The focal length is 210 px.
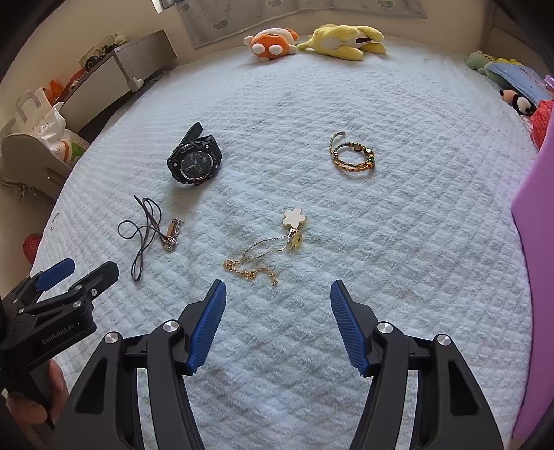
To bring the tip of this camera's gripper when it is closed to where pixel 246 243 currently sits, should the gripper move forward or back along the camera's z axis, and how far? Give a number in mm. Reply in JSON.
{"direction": "forward", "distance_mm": 52}

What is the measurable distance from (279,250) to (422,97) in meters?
0.39

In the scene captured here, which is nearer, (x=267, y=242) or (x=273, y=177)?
(x=267, y=242)

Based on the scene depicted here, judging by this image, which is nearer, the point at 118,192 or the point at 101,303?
the point at 101,303

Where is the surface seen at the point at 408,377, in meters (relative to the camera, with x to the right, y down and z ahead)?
(0.093, 0.101, 0.105)

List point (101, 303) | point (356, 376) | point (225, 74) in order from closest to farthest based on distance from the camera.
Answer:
point (356, 376) → point (101, 303) → point (225, 74)

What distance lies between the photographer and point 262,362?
5.26 inches

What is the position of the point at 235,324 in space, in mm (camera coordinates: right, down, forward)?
(-33, 67, 150)

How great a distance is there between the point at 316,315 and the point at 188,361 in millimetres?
101

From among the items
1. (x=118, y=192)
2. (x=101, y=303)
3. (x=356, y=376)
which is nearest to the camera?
(x=356, y=376)

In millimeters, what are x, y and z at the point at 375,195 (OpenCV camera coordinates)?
(91, -39, 182)

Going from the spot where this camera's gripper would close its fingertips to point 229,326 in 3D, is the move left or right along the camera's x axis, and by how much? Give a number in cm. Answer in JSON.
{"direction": "left", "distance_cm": 3.9}

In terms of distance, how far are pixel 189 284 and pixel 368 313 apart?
0.15m

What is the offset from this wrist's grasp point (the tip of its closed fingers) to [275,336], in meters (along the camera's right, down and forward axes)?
(-0.003, 0.035, 0.011)

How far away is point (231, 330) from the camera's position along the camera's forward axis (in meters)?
0.15

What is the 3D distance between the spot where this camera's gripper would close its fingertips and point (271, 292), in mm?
29

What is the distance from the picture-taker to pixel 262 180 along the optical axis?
216 millimetres

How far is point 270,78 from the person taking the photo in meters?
0.36

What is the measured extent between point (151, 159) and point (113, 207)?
10.3cm

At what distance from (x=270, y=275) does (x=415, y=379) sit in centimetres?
14.2

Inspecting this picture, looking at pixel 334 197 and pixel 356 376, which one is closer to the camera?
pixel 356 376

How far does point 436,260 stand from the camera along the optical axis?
142mm

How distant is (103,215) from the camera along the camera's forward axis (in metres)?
0.26

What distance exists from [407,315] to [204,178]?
247 millimetres

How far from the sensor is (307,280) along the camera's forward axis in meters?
0.16

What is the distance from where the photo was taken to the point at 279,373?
5.03 inches

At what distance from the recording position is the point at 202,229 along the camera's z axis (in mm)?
199
